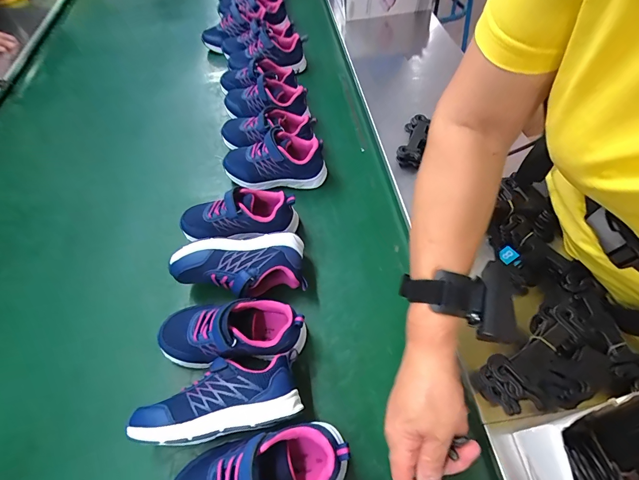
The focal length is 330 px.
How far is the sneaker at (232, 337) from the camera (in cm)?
38.7
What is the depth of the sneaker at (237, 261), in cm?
43.1
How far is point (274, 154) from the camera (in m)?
0.51
